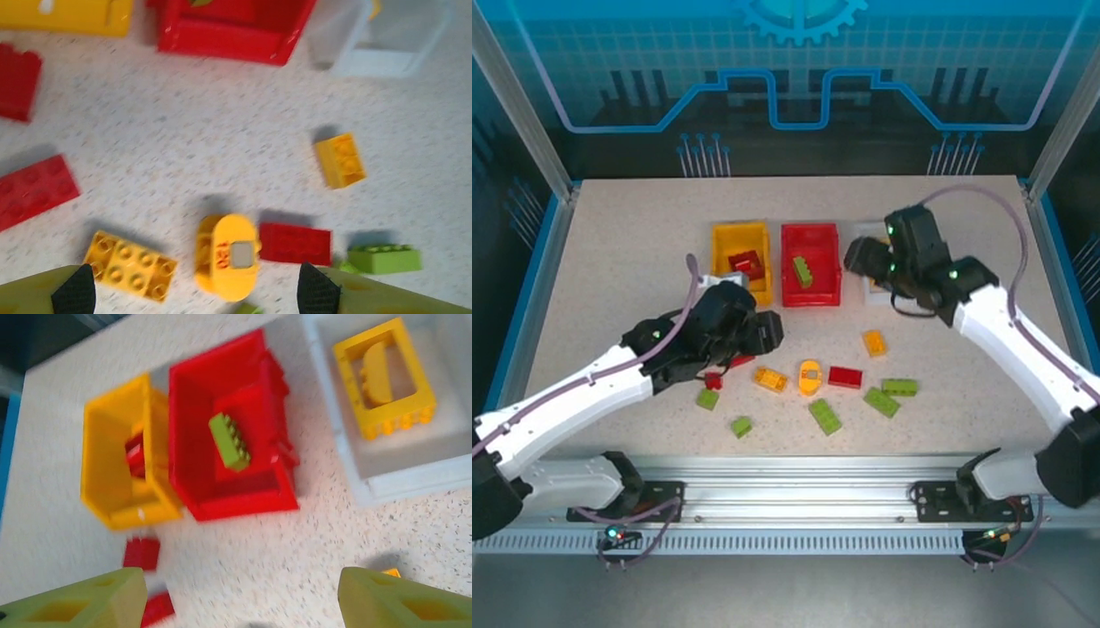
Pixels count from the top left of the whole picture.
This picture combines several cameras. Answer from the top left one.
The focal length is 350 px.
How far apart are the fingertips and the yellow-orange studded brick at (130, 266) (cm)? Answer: 15.6 cm
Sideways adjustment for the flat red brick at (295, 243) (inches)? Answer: right: 3.3 in
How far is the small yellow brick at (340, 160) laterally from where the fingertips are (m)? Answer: right: 0.135 m
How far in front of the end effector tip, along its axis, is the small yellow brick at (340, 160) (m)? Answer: 0.225 m
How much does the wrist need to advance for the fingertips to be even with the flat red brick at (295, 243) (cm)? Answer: 16.1 cm
